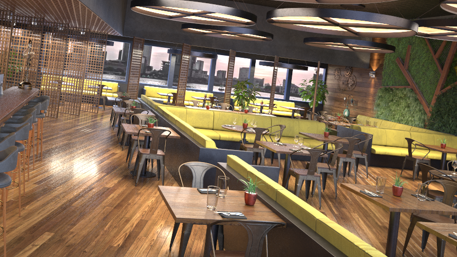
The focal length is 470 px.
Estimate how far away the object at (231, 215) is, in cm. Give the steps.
Endpoints: (217, 212), (246, 219)
Actual size ≈ 23.9 cm
Size in pixels = √((246 − 217)² + (219 − 212)²) = 30 px
Depth = focal length × actual size / size in pixels = 470 × 23.9 / 30 = 374.4 cm
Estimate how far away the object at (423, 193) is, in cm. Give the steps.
Endpoints: (423, 183), (421, 200)
Actual size ≈ 19.3 cm
Size in pixels = √((423 − 421)² + (200 − 183)²) = 17 px
Depth = focal length × actual size / size in pixels = 470 × 19.3 / 17 = 533.6 cm
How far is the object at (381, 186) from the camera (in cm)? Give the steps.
Endpoints: (381, 176), (378, 193)
Actual size ≈ 19.4 cm
Size in pixels = √((381 − 378)² + (193 − 176)²) = 17 px
Depth = focal length × actual size / size in pixels = 470 × 19.4 / 17 = 536.4 cm
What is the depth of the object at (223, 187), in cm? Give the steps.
Endpoints: (223, 175), (222, 198)
Actual size ≈ 20.2 cm
Size in pixels = √((223 − 222)² + (198 − 175)²) = 23 px
Depth = focal length × actual size / size in pixels = 470 × 20.2 / 23 = 412.8 cm
